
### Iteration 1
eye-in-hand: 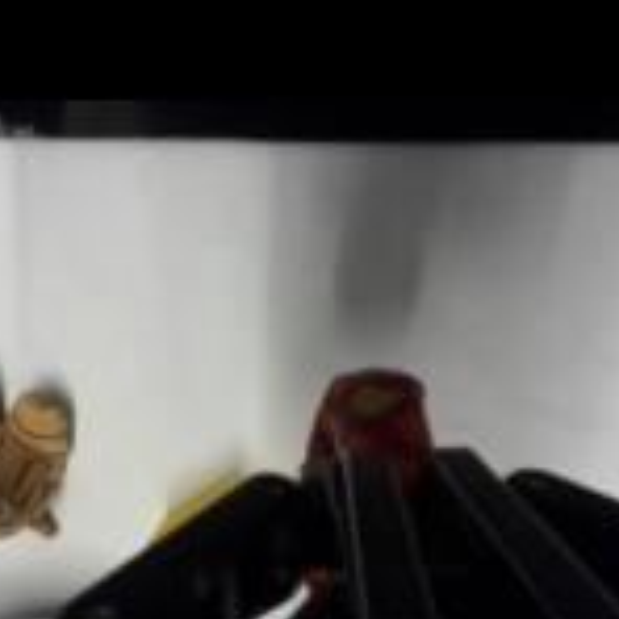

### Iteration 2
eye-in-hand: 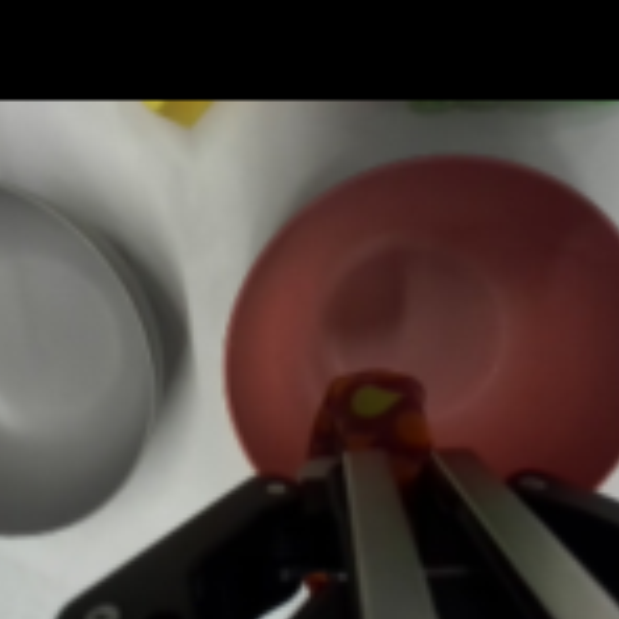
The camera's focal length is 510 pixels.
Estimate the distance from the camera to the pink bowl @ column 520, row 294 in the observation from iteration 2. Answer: 249 mm.
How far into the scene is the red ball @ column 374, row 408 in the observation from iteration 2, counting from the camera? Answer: 141 mm.
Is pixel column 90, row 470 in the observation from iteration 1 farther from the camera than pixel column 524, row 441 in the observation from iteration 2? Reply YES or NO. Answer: YES.
